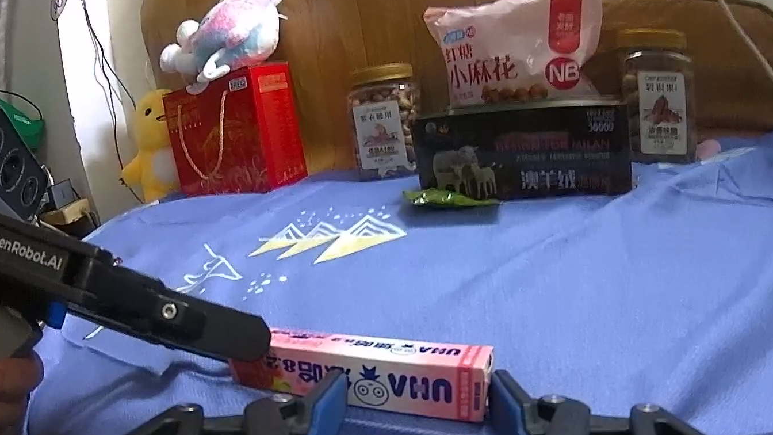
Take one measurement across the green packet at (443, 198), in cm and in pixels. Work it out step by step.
Real size: about 8.6 cm
Endpoints: (403, 196), (499, 202)
Apparent size = sqrt((499 - 403)^2 + (202 - 196)^2) = 96 px
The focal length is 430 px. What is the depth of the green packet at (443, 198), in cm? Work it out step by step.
Distance from the camera = focal length * real size / apparent size = 430 * 8.6 / 96 = 38.5 cm
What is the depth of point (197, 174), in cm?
61.9
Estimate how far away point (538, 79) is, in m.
0.458
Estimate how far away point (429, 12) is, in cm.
50.5
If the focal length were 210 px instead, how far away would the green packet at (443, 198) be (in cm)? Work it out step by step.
Distance from the camera = focal length * real size / apparent size = 210 * 8.6 / 96 = 18.8 cm
